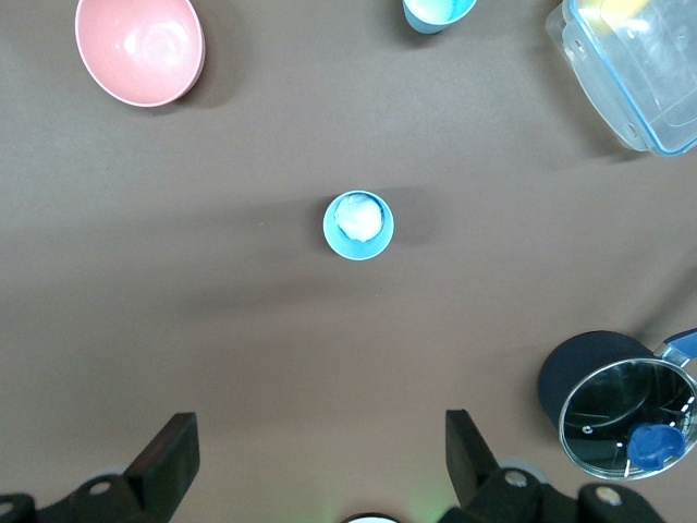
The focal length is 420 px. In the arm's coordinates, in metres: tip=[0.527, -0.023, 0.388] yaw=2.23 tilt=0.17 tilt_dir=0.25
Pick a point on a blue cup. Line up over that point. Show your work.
Blue cup: at (354, 250)
Spot straight below the gripper: (359, 231)
Offset right in the picture: about -0.006 m
Offset up in the picture: about -0.022 m
Picture right, in the arm's axes = (cos(yaw), sin(yaw)) = (cos(2.23), sin(2.23)) = (-0.612, 0.790)
Picture up, in the arm's axes = (-sin(yaw), cos(yaw)) = (-0.790, -0.612)
Move = offset right * picture right + offset up * picture up = -0.006 * (-0.612, 0.790) + (-0.022) * (-0.790, -0.612) = (0.021, 0.009) m
Target = tip + move = (0.527, -0.023) + (0.021, 0.009) = (0.548, -0.014) m
Distance to move = sqrt(0.021^2 + 0.009^2) = 0.023 m
Lined up to begin with (within 0.02 m)? 0.023 >= 0.02, so no
